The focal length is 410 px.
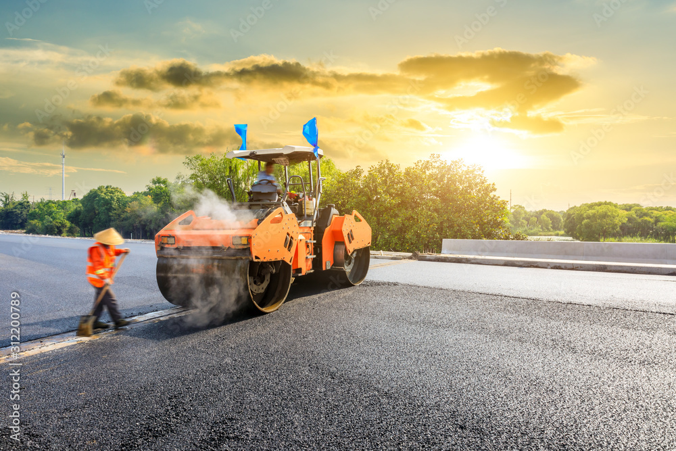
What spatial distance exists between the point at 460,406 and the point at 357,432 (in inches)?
32.8

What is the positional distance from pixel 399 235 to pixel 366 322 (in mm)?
16391

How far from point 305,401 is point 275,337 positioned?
1670mm

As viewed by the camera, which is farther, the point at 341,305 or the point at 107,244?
the point at 341,305

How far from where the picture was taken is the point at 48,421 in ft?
9.19

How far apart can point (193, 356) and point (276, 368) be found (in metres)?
0.93

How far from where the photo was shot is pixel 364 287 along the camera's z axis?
7.92 meters

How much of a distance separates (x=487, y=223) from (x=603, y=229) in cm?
7339

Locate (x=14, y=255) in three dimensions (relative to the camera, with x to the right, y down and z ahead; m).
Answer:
(-12.89, 1.19, 16.53)

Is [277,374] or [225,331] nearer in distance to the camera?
[277,374]

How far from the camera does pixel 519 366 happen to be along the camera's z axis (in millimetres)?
3797

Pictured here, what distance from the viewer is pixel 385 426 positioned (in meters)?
2.69

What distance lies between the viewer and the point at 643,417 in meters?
2.83

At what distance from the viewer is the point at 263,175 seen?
6.79 meters

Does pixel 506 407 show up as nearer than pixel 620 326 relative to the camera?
Yes

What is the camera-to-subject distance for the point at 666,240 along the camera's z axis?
64.9 meters

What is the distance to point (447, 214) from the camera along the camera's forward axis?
20969 mm

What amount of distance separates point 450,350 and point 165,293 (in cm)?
395

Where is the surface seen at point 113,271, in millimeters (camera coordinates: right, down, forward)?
(-2783, 571, 5152)

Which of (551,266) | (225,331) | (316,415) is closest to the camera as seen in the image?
(316,415)

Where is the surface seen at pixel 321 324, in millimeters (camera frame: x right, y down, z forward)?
(-207, 1243, 5188)

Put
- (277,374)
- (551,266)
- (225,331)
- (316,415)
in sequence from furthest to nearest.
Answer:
(551,266) > (225,331) > (277,374) > (316,415)

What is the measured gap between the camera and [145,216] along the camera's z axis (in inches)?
2334
